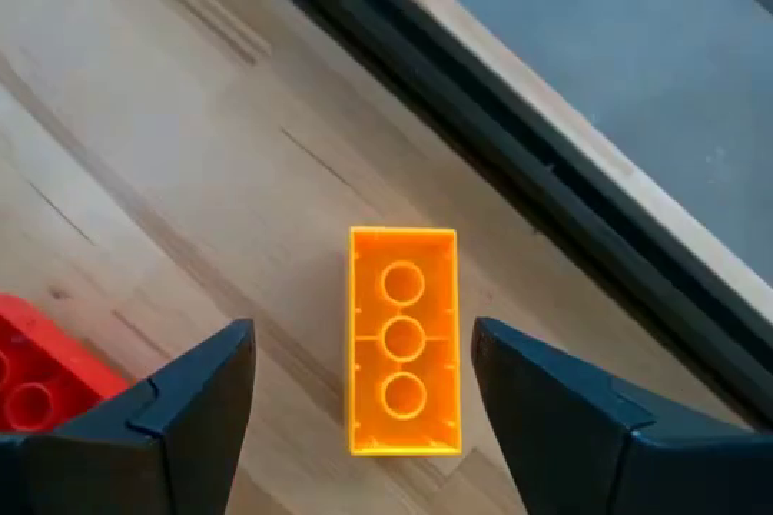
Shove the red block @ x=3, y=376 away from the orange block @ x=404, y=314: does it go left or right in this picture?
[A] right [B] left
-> [B] left
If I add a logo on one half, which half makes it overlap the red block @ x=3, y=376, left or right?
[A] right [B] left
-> [B] left
